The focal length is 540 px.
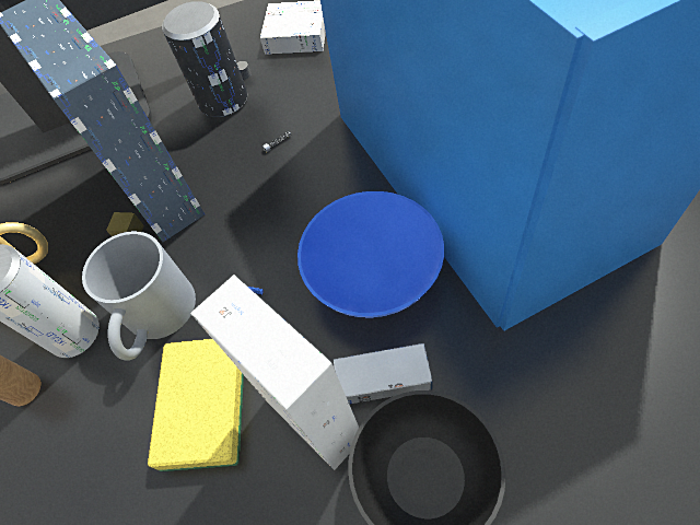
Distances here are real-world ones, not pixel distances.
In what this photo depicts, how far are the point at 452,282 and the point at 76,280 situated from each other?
1.320 ft

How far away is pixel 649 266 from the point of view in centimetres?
51.2

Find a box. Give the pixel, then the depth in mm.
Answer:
(281, 368), 306 mm

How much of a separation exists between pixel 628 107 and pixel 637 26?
6.0cm

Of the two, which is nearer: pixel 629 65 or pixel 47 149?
pixel 629 65

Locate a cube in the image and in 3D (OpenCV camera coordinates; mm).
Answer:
(124, 223), at (-246, -42, 585)

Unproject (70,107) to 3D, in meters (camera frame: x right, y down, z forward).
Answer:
(-0.225, -0.125, 0.433)

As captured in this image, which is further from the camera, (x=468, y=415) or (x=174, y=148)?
(x=174, y=148)

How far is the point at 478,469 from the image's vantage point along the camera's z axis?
424 mm

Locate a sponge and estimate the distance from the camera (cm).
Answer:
(197,408), 46.7 cm

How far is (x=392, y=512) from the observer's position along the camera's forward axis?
0.419m

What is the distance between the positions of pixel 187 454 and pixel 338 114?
0.425m

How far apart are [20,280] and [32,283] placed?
13mm

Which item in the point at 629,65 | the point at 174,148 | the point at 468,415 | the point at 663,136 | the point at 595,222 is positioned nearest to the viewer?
the point at 629,65

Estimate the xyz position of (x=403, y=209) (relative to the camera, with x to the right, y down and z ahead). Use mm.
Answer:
(53, -53, 539)

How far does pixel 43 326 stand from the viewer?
0.478 meters

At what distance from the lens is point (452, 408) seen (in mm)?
431

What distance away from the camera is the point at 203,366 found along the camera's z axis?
48.6cm

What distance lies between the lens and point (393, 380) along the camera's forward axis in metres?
0.462

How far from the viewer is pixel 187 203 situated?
581 millimetres
